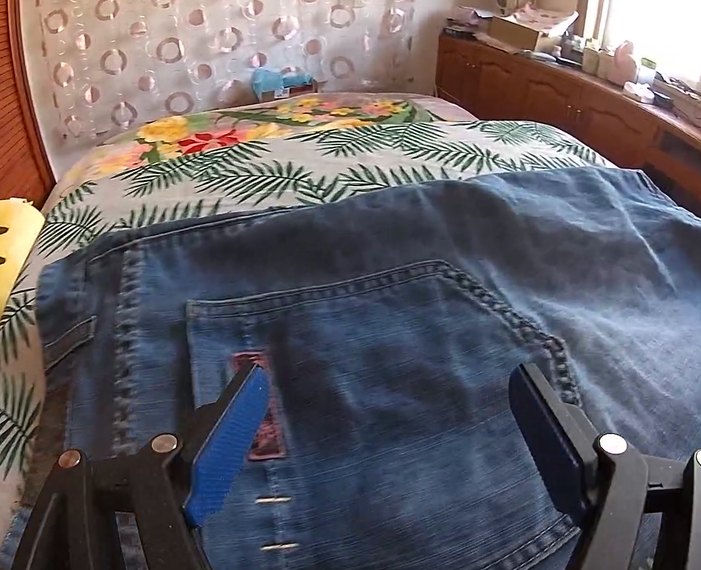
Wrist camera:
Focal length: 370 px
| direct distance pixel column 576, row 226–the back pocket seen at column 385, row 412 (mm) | 163 |
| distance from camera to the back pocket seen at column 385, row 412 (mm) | 138 |
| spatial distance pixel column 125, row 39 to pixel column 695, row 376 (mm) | 2200 |
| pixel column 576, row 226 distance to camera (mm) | 196 |
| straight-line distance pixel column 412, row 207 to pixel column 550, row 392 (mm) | 130 |
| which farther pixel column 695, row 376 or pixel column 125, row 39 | pixel column 125, row 39 |
